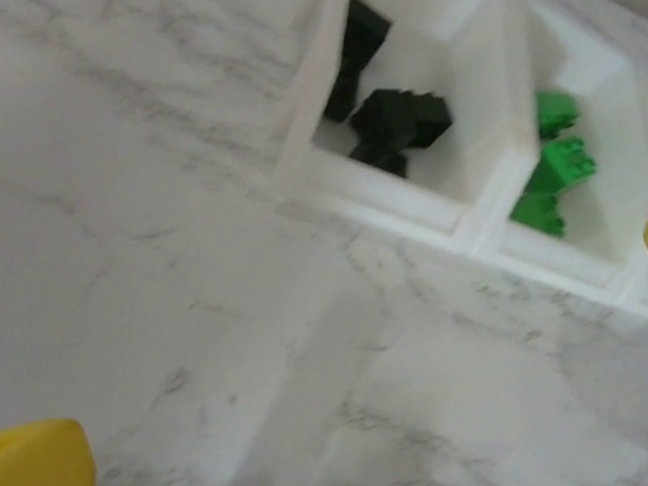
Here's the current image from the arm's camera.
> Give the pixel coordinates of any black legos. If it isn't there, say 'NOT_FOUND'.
(386, 118)
